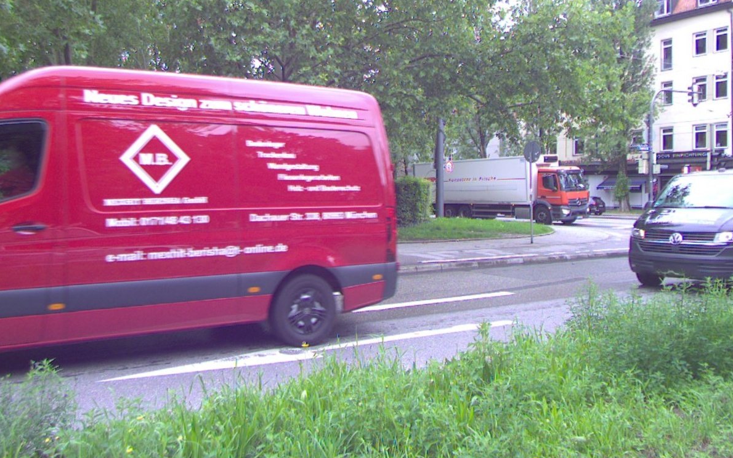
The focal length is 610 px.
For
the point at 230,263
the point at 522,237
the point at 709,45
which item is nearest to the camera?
the point at 230,263

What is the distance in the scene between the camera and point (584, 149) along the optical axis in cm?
6805

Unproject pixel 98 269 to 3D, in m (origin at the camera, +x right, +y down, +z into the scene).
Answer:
(-2.22, 0.34, 4.85)

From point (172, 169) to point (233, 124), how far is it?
74 centimetres

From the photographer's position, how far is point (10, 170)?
14.5 feet

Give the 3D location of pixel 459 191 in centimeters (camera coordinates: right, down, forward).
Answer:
(559, -226, 3828)

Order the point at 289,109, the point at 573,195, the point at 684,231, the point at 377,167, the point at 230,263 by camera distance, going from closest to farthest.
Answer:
the point at 230,263 → the point at 289,109 → the point at 377,167 → the point at 684,231 → the point at 573,195

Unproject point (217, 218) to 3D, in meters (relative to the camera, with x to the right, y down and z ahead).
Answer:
(-1.37, -0.09, 5.43)

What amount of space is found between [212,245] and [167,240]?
42 cm

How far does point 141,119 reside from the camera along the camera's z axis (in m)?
5.12

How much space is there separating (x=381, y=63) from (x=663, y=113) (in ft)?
179

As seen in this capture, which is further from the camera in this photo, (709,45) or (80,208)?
(709,45)

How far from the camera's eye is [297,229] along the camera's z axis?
232 inches

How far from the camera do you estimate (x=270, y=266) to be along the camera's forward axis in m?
5.74

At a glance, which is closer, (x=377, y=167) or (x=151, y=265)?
(x=151, y=265)

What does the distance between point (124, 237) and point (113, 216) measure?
20 centimetres

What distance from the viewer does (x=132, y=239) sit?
4992mm

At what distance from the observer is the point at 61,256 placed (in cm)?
471

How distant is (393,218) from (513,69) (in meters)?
13.8

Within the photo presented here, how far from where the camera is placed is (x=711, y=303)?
16.8 feet

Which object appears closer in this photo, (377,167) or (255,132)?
(255,132)

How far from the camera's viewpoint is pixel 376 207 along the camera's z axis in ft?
21.2

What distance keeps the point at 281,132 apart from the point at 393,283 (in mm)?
1974
